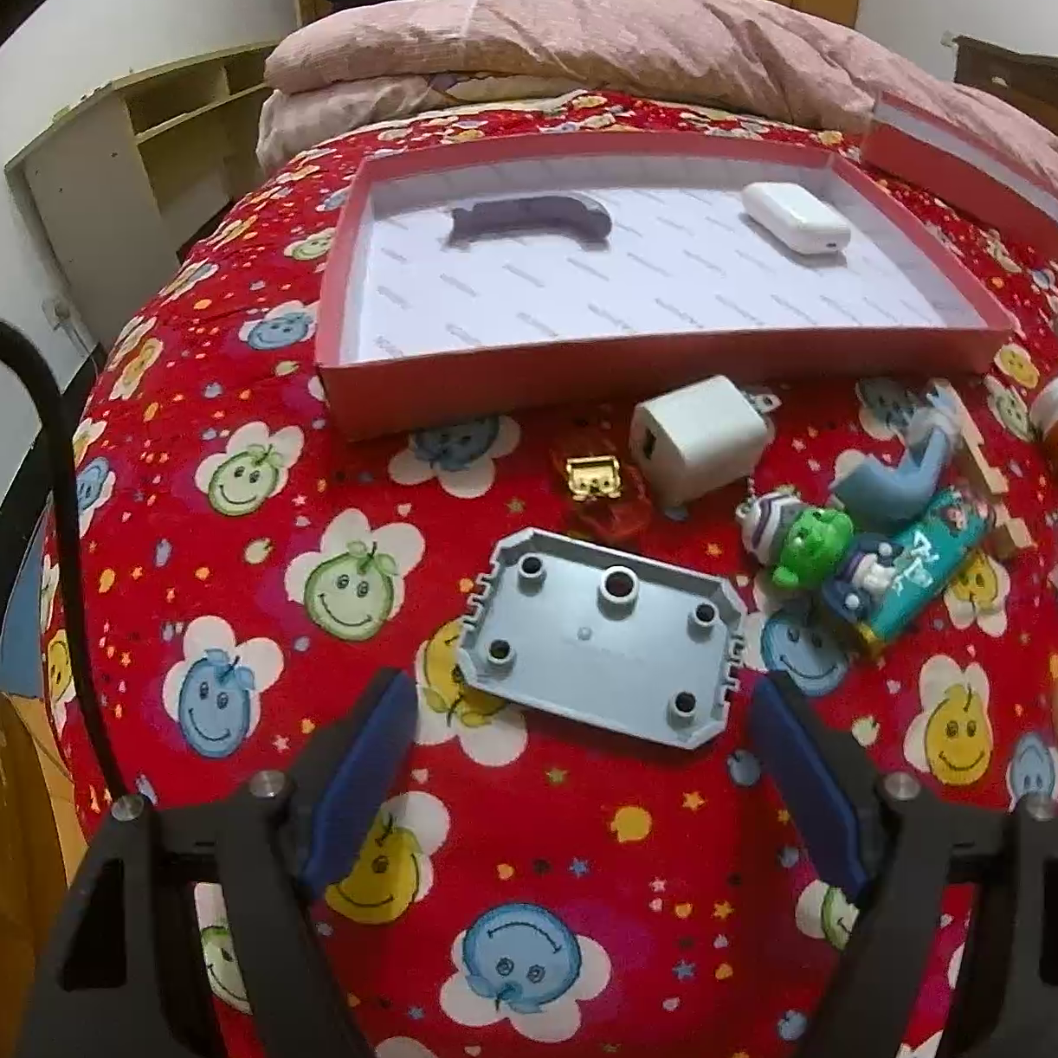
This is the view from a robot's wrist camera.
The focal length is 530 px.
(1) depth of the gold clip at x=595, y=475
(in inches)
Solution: 5.4 in.
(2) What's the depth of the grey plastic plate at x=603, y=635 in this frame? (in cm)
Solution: 12.7 cm or so.
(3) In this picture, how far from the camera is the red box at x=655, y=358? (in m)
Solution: Close to 0.147 m.
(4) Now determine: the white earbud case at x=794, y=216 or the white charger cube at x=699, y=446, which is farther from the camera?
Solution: The farther one is the white earbud case.
